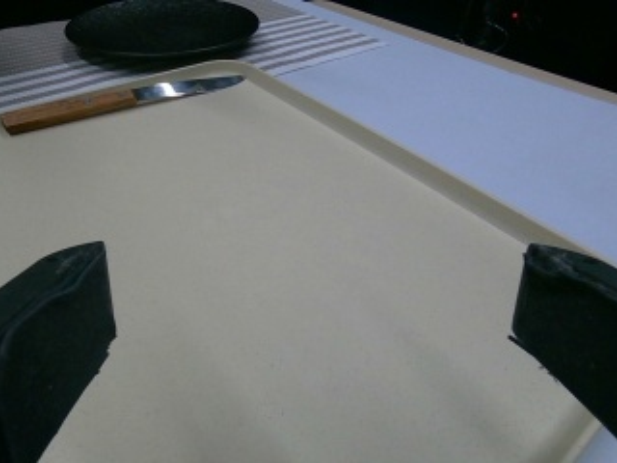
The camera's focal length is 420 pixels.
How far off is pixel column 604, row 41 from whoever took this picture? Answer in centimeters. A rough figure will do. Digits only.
140

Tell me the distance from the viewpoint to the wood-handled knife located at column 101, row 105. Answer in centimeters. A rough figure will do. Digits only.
32

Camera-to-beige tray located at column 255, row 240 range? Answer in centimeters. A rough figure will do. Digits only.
23

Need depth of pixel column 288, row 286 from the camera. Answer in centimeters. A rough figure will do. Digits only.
21

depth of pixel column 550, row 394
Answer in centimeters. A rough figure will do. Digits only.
18

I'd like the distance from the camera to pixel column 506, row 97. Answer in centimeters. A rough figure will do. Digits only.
39

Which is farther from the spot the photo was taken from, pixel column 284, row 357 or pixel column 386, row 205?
pixel column 386, row 205

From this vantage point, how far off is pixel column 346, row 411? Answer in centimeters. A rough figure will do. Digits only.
16

